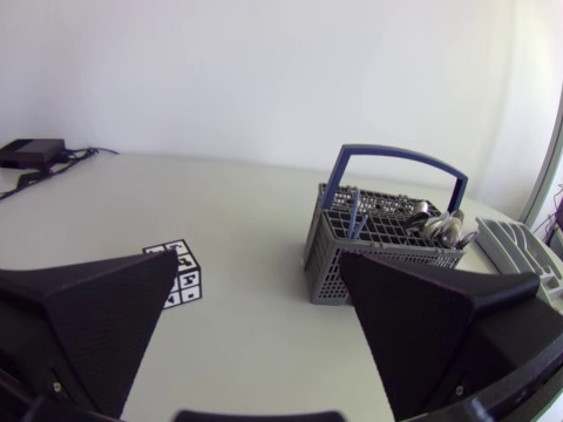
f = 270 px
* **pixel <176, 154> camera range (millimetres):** 704
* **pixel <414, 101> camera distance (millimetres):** 689
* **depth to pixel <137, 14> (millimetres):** 471
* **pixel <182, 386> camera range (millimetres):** 226
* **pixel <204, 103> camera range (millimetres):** 639
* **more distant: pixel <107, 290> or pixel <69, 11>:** pixel <69, 11>
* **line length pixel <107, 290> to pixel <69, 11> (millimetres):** 866
